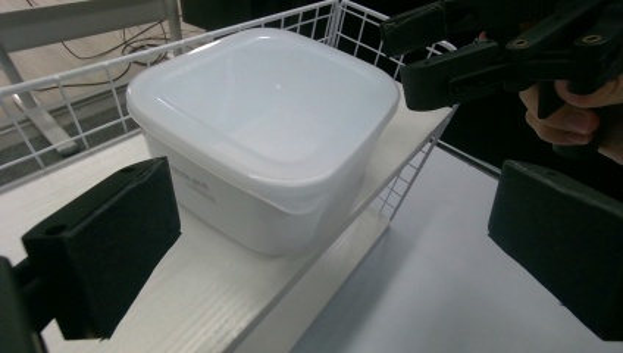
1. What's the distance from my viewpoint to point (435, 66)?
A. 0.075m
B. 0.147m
B
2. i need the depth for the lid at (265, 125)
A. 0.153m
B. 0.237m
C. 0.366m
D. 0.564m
A
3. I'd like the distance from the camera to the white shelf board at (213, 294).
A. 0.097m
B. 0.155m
B
